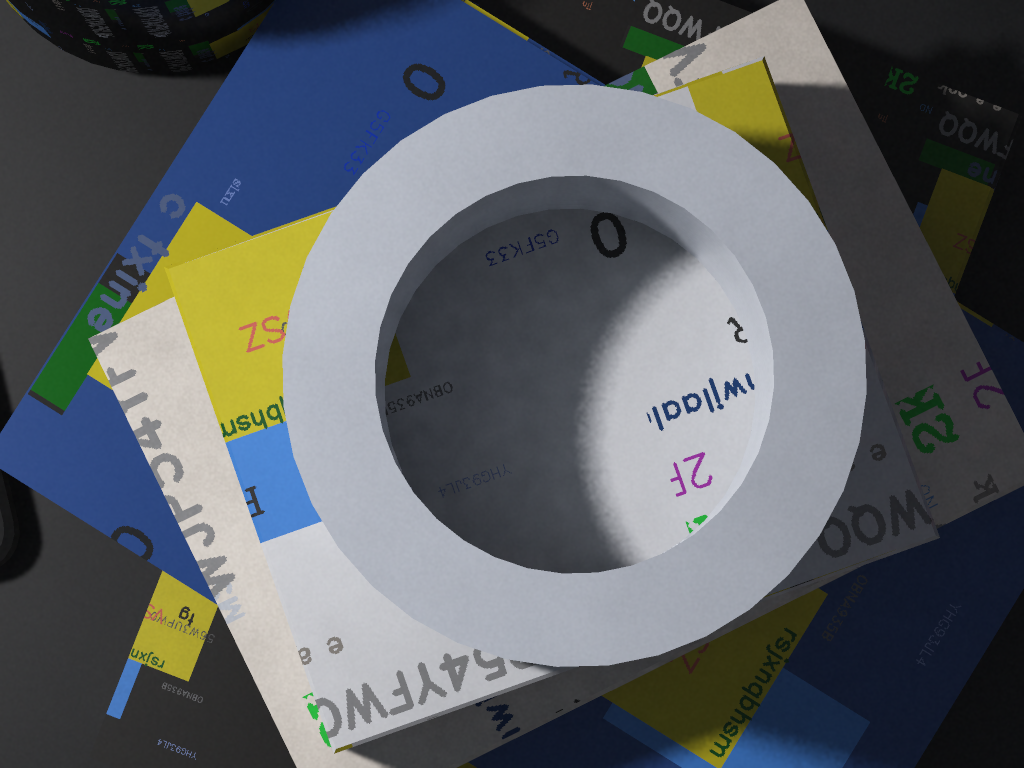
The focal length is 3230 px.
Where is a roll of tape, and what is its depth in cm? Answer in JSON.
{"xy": [651, 187], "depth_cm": 61.7}
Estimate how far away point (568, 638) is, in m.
0.610
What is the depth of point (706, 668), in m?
0.704
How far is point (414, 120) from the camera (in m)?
0.713
